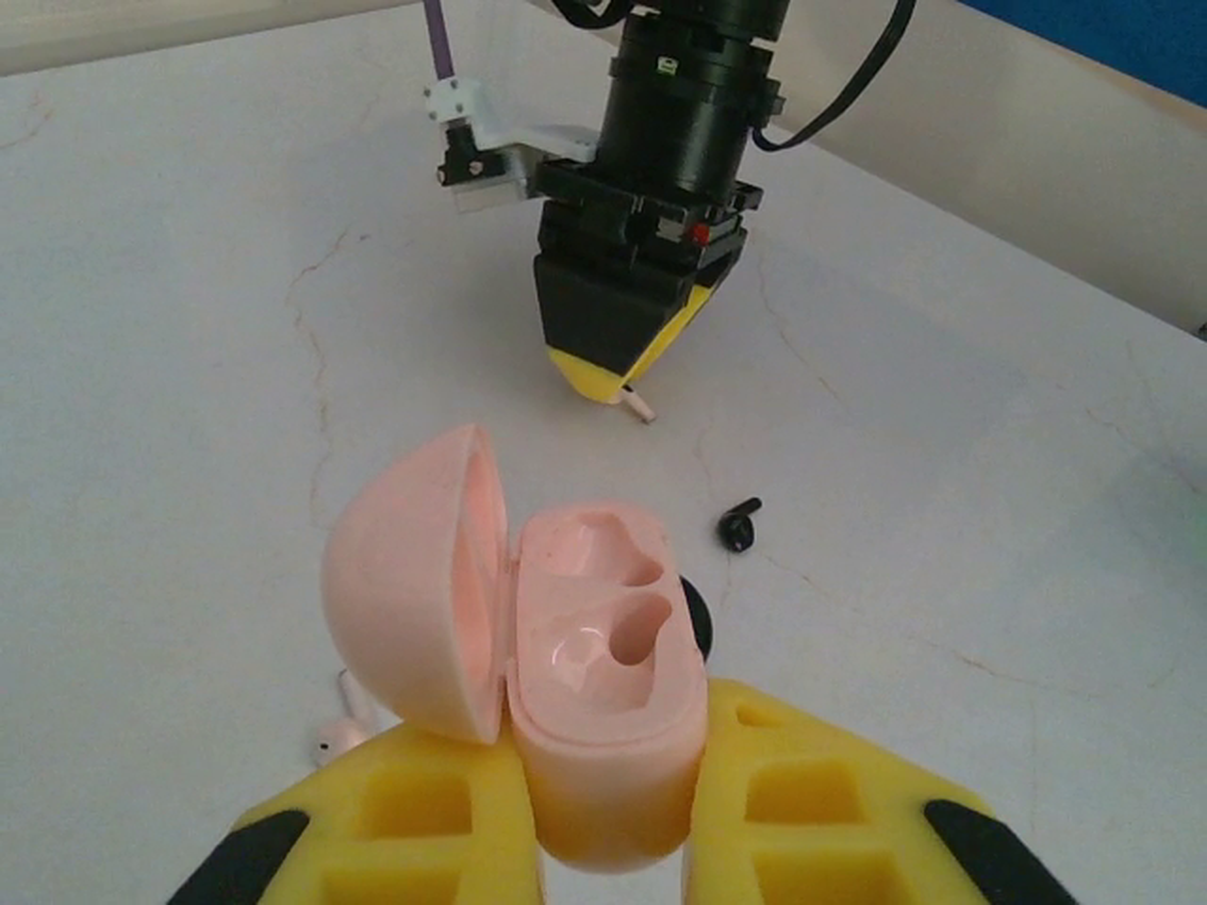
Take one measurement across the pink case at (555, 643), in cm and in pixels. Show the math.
Actual span ~ 4.3 cm
Opposite edges: (373, 481), (694, 767)
Apparent span = sqrt((694 - 373)**2 + (767 - 481)**2) = 430 px
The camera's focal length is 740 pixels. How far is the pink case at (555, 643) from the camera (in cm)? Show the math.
Depth = focal length * actual span / apparent span = 740 * 4.3 / 430 = 7.4 cm
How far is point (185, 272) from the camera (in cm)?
34.4
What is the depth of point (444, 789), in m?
0.070
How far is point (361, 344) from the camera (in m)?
0.340
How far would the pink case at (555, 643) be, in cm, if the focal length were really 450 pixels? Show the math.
Depth = focal length * actual span / apparent span = 450 * 4.3 / 430 = 4.5 cm
